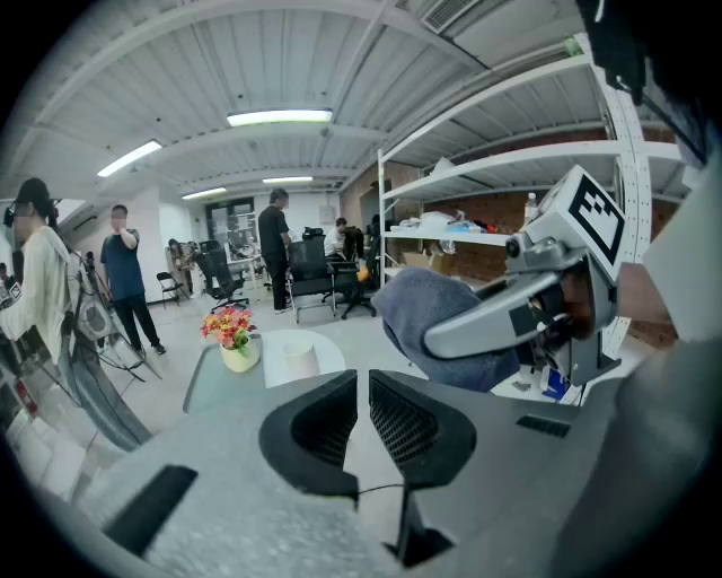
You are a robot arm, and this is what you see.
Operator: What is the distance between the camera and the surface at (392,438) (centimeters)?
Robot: 8.1 centimeters
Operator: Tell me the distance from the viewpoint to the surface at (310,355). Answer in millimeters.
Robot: 406 millimeters
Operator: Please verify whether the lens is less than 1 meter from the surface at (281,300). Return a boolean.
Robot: false
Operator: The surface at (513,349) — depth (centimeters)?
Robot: 8.8 centimeters
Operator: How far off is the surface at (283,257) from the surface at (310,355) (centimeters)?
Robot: 198.1 centimeters
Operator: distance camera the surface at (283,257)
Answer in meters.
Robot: 2.090 meters
